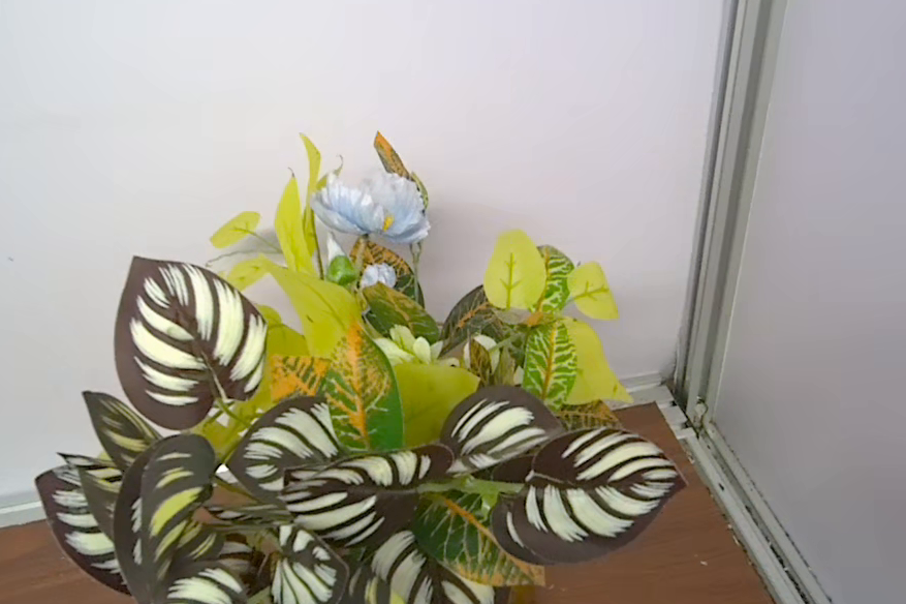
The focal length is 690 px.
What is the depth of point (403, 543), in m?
0.285
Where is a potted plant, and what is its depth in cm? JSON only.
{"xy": [339, 485], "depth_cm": 22.5}
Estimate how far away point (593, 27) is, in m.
0.487
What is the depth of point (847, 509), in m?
0.480
